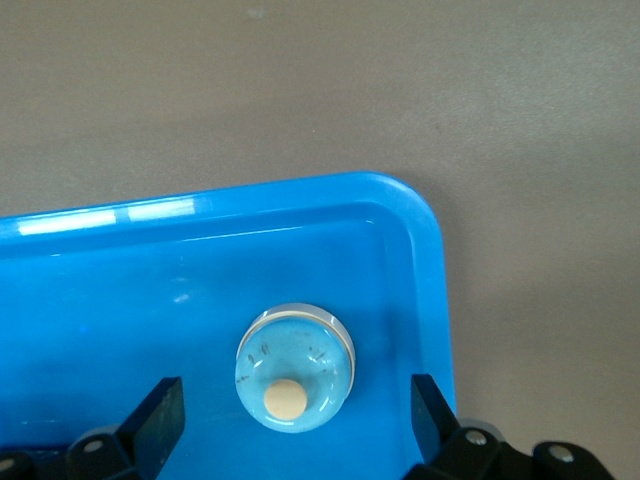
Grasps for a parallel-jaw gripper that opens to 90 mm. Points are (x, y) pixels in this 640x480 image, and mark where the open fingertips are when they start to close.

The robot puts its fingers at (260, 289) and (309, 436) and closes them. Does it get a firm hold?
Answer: Yes

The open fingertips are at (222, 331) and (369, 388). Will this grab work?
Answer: Yes

